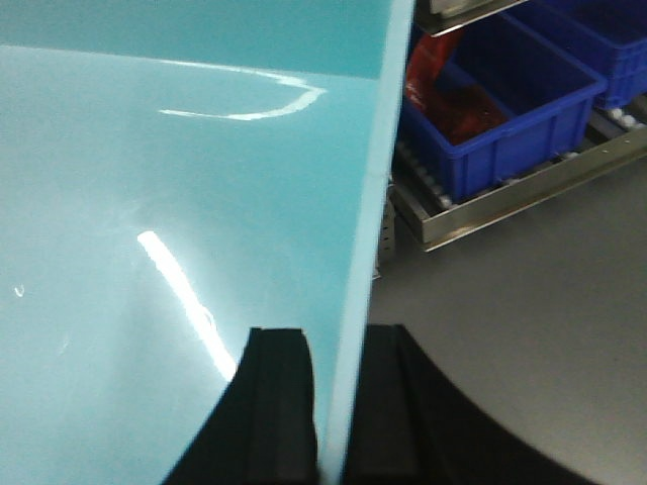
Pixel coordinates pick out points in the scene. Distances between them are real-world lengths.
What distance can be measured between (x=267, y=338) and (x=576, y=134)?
1.386 meters

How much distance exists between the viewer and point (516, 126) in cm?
112.3

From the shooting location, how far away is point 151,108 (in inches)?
8.72

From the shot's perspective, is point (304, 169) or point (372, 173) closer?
point (372, 173)

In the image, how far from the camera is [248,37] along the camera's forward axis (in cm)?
22.0

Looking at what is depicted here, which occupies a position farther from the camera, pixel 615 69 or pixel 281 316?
pixel 615 69

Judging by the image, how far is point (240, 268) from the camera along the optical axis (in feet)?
0.658

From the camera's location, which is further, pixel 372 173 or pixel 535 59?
pixel 535 59

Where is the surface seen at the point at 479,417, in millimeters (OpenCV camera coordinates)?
(24, 30, 78)

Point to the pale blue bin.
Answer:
[152, 202]

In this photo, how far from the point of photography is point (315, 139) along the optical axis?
22.1 cm

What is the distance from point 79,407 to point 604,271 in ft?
3.540

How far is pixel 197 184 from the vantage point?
214 millimetres

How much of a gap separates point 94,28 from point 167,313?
0.129m

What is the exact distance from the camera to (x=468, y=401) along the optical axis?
83 millimetres

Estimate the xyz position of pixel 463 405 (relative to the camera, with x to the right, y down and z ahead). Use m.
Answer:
(0.022, 0.029, 0.081)

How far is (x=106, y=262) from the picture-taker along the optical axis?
21.0 cm

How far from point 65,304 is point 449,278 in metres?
0.946
